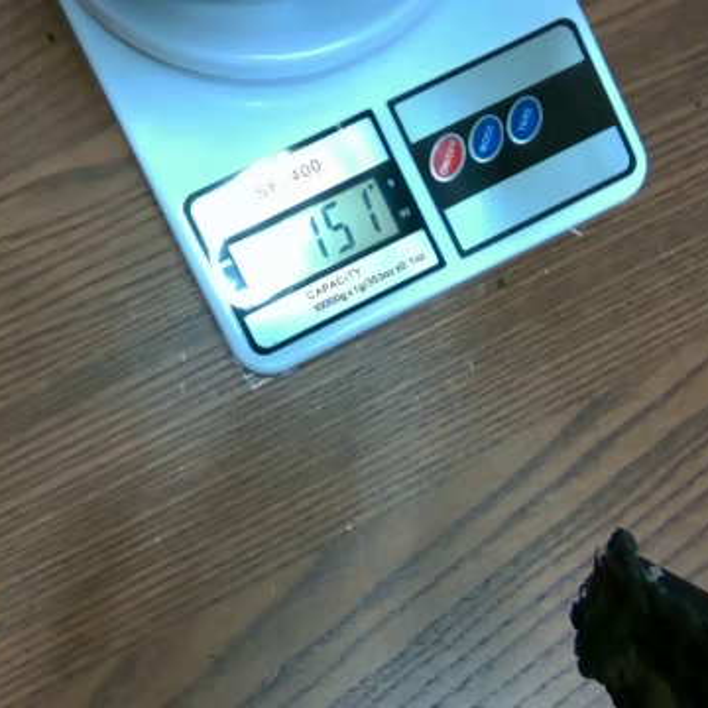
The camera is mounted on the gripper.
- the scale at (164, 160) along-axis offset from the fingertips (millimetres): 138
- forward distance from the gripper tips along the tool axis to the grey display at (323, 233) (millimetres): 130
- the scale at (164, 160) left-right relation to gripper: left
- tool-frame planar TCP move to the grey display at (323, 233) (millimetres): right 9; up 17
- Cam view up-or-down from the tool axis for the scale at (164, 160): up
